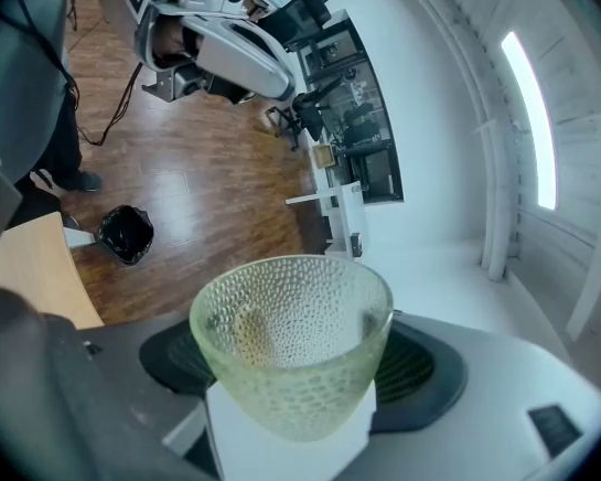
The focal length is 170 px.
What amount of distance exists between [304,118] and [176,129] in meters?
1.279

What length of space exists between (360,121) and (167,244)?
2.738m

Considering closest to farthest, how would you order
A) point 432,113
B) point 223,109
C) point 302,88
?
point 223,109 → point 432,113 → point 302,88

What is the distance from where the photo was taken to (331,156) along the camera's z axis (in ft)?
7.924

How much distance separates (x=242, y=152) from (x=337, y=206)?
5.831ft

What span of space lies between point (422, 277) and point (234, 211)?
1.988 m

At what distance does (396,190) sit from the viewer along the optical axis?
2115 mm

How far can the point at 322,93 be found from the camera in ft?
4.287

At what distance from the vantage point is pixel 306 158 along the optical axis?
7.574ft

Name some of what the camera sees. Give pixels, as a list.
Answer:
- cup [292,356]
- bin [126,233]

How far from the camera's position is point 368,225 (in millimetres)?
2286

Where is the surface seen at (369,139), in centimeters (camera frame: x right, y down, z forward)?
(102.5, -144.2, 208.5)

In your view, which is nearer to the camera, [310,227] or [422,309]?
[422,309]

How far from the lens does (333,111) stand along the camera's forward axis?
7.178 feet

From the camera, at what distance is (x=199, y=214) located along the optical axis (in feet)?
3.466

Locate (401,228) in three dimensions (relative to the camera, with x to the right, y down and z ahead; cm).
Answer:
(136.1, -13.6, 206.2)

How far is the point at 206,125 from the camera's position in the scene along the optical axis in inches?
42.25
